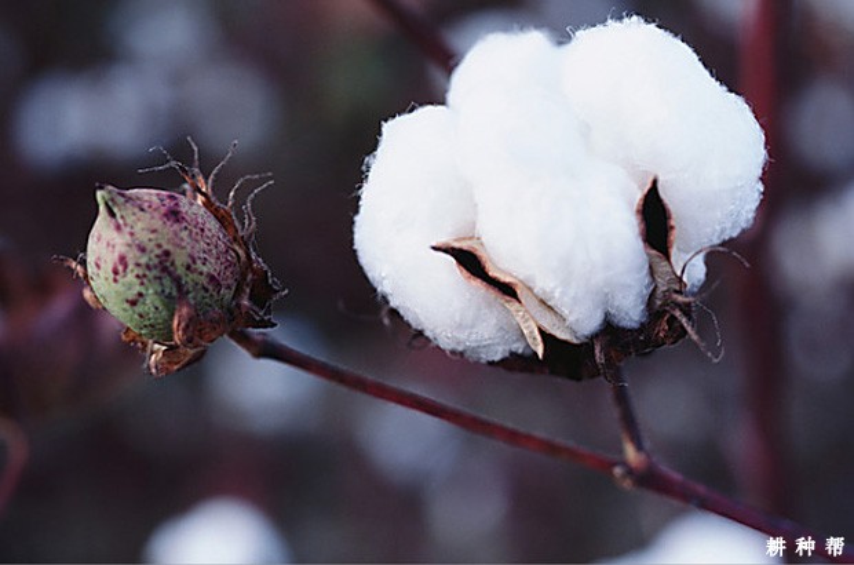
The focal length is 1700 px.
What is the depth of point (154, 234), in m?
0.297
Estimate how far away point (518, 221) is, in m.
0.289
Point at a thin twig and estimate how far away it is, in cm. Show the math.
Pixel: (422, 403)
Opposite edges: (229, 334), (612, 469)
Size in the image = sqrt((612 - 229)**2 + (469 - 334)**2) = 406 px
Physical size ~ 7.8 cm
Depth = focal length * physical size / size in the image = 1700 * 7.8 / 406 = 32.7 cm
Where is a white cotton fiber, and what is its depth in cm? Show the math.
Pixel: (555, 181)
Opposite edges: (362, 263), (743, 101)
Size in the image = sqrt((743 - 362)**2 + (263 - 101)**2) = 414 px
Physical size ~ 7.3 cm
Depth = focal length * physical size / size in the image = 1700 * 7.3 / 414 = 30.0 cm
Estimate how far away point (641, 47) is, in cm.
30.1
